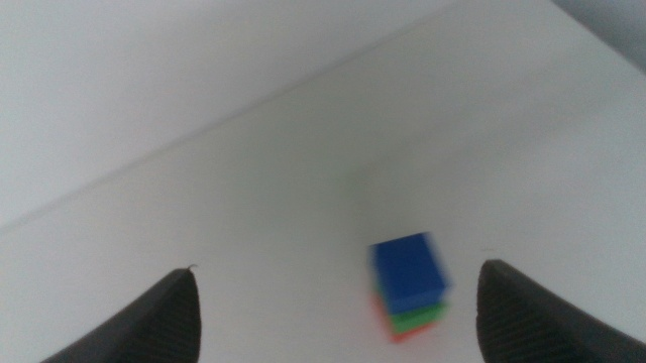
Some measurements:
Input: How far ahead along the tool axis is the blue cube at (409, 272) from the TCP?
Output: about 0.225m
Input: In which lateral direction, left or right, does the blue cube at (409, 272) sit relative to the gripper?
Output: right
